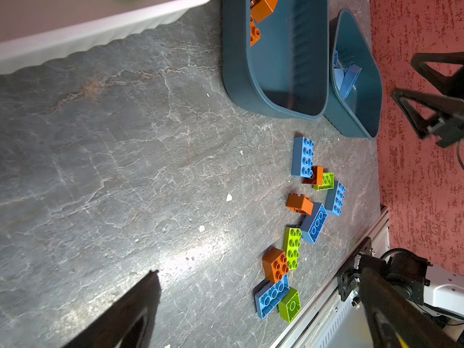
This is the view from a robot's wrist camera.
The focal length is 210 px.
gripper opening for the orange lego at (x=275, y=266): 4.1 cm.
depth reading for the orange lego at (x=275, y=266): 29.7 cm.
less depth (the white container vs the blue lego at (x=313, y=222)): The white container.
